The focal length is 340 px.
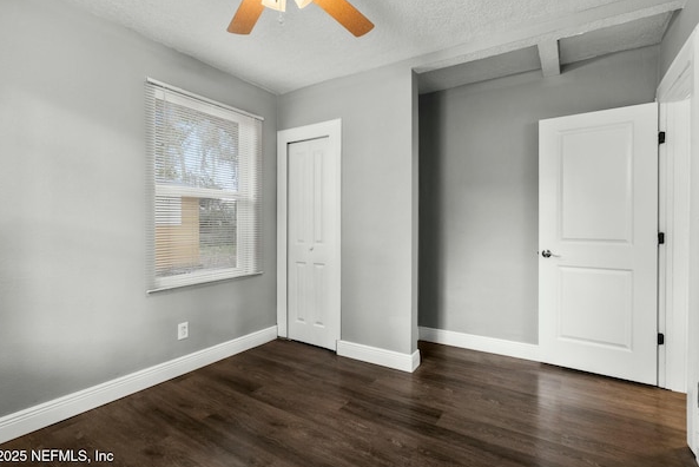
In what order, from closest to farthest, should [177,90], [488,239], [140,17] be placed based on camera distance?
[140,17] < [177,90] < [488,239]

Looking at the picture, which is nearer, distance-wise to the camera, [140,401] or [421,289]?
[140,401]

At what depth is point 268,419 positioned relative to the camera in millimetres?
2083

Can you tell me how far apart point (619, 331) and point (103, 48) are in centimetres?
412

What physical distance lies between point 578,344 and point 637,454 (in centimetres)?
101

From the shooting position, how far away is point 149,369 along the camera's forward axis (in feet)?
8.22

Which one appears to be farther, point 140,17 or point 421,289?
point 421,289

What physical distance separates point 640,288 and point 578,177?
0.92 meters

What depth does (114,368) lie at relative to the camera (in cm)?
233

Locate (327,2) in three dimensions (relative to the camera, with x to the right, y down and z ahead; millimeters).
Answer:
(-107, -1130, 1626)

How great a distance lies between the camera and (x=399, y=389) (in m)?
2.42

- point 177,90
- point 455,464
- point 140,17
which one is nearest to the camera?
point 455,464

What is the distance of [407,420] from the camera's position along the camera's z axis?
2035 mm

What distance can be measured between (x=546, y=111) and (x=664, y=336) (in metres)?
1.93

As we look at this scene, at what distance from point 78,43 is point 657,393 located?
14.6ft

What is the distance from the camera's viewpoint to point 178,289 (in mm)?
2691

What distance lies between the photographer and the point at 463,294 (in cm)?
323

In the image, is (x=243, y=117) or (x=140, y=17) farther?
(x=243, y=117)

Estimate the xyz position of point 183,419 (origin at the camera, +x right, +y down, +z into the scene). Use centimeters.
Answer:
(-100, 112, 210)

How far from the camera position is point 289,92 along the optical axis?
342 cm

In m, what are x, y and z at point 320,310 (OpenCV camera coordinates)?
(-0.28, 0.75, 3.28)

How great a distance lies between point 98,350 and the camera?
7.38ft

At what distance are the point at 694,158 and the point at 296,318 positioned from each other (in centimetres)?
318
